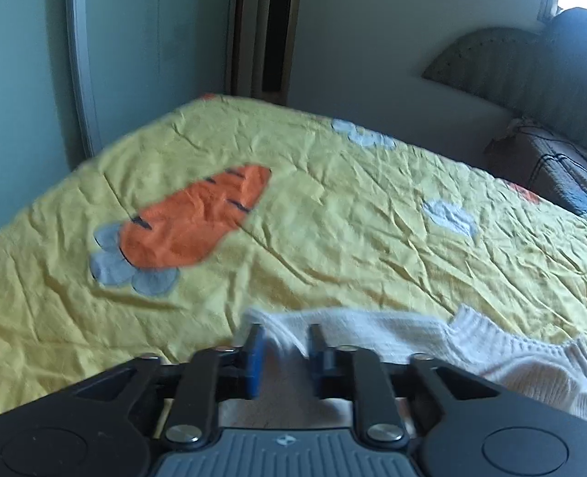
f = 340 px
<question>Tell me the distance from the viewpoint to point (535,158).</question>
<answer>roughly 83.5 cm</answer>
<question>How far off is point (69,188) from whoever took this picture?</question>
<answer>roughly 31.4 cm</answer>
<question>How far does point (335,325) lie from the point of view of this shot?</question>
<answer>roughly 22.4 cm</answer>
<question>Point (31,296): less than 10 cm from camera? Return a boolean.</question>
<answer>false</answer>
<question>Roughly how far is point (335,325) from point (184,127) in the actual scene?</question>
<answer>roughly 36.4 cm</answer>
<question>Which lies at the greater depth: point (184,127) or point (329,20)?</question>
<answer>point (329,20)</answer>
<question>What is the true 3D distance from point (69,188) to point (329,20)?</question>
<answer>roughly 110.6 cm</answer>
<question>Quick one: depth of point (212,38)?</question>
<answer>roughly 106.7 cm</answer>
